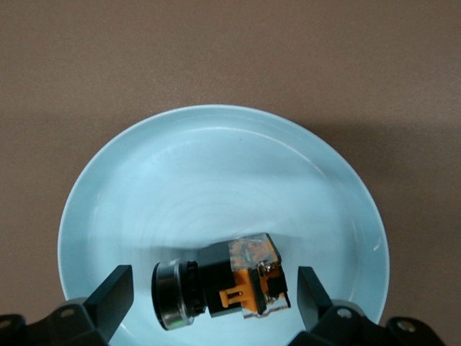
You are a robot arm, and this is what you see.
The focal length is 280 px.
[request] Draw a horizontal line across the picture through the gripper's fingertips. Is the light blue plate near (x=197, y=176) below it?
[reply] no
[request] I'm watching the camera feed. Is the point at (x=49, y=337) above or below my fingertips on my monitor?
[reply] below
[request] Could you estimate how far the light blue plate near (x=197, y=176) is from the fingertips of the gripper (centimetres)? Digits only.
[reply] 6.3
